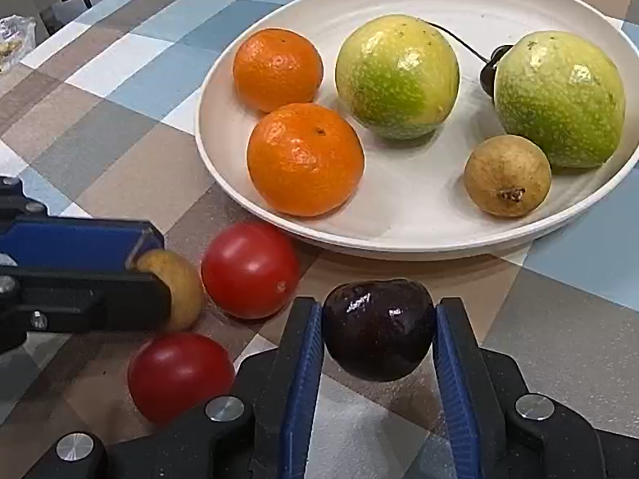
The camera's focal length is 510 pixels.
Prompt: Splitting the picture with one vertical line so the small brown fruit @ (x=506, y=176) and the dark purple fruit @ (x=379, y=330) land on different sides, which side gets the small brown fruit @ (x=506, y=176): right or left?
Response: right

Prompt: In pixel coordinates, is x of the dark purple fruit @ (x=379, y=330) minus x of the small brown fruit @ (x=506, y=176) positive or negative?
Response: negative

